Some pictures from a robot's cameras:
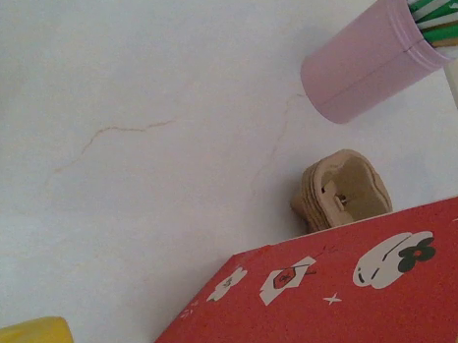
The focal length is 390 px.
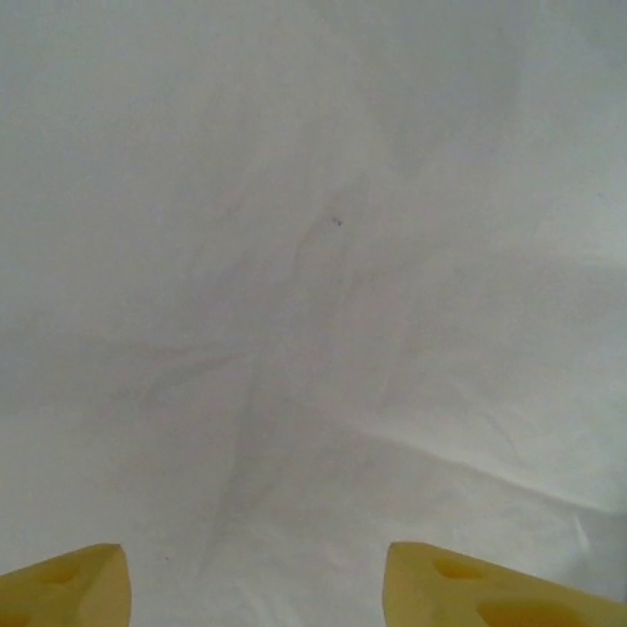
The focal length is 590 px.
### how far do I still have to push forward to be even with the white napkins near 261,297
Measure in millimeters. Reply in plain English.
About 57 millimeters.

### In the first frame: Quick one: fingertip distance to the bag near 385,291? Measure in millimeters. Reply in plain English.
I'd put it at 76 millimeters.

